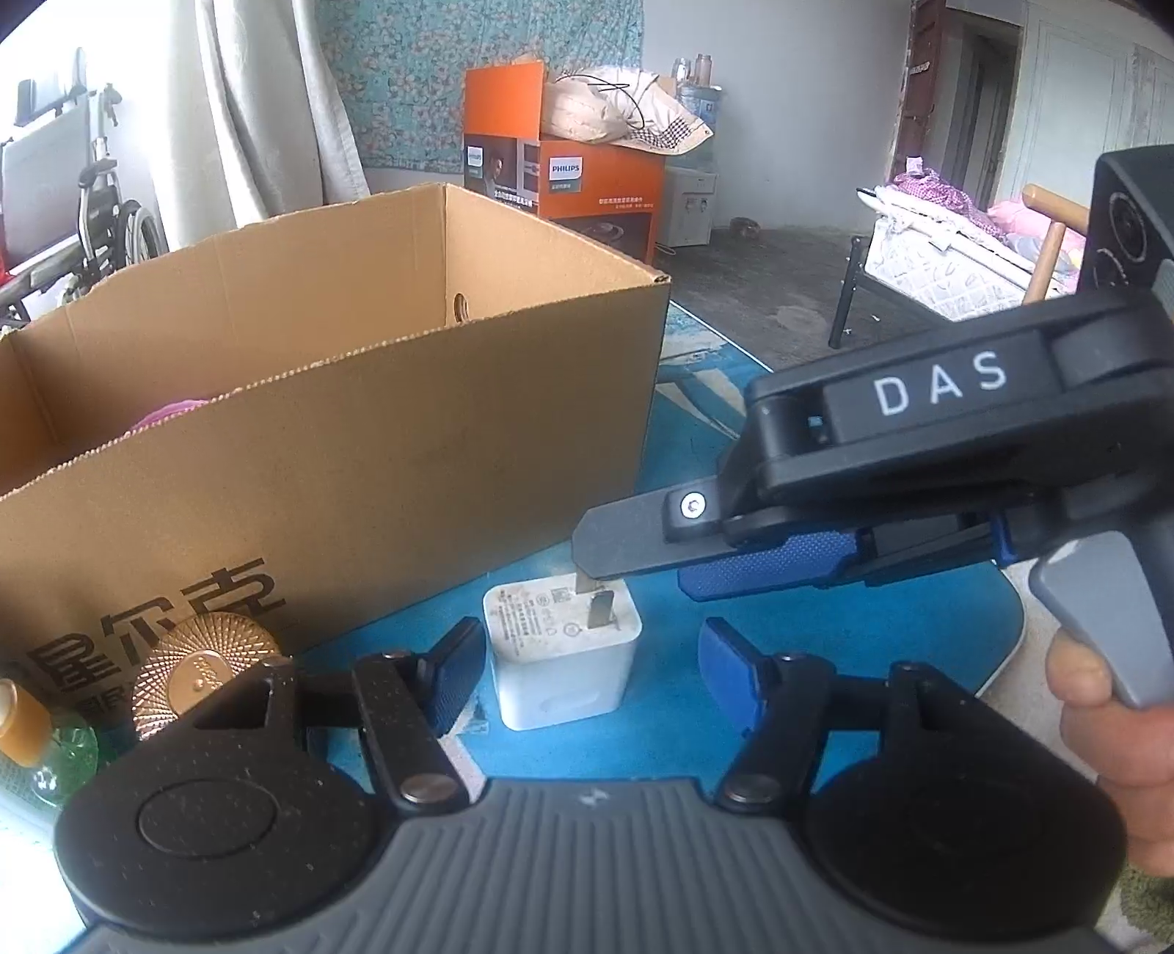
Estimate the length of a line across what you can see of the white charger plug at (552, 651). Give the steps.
Physical size ~ 3.6 cm
Edges: (493, 661), (639, 637)
Apparent size = sqrt((639 - 493)**2 + (661 - 637)**2) = 148 px
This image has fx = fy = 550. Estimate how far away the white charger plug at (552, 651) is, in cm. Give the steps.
Distance from the camera = focal length * physical size / apparent size = 550 * 3.6 / 148 = 13.4 cm
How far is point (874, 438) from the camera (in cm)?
6.6
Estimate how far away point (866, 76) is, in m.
2.186
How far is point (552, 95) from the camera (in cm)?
108.2
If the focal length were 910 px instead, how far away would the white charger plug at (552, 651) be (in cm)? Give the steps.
Distance from the camera = focal length * physical size / apparent size = 910 * 3.6 / 148 = 22.1 cm
